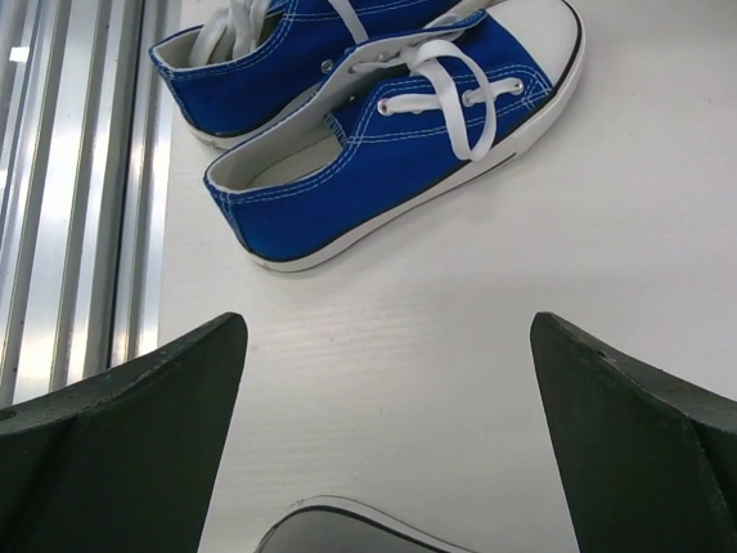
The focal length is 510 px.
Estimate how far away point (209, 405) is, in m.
0.120
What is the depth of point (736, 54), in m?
0.346
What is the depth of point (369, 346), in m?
0.292
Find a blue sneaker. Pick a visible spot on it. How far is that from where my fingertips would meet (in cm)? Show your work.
Where the fingertips would meet: pixel (387, 331), depth ≈ 14.9 cm
Blue sneaker: pixel (486, 85), depth ≈ 27.4 cm
Ahead = object depth - fingertip depth = 27.4 - 14.9 = 12.5 cm
Right of the fingertips ≈ 5.1 cm
Down from the fingertips ≈ -11.7 cm
Straight-line distance = √(ahead² + right² + down²) = √(12.5² + 5.1² + (-11.7)²) = 17.9 cm
